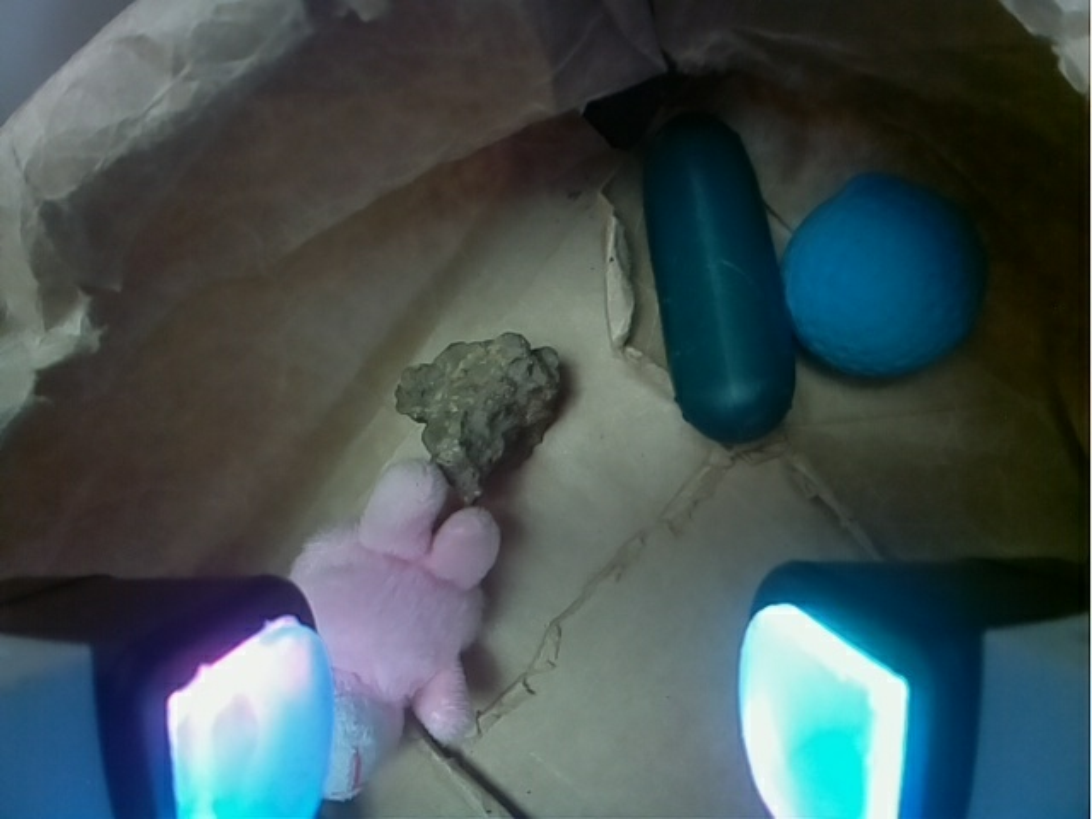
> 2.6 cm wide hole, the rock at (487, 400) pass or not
no
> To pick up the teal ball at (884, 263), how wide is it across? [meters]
0.040 m
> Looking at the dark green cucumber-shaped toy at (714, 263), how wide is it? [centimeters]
2.5 cm
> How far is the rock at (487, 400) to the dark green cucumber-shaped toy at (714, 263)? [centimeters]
5.5 cm
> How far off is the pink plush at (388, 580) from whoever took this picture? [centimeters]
11.5 cm
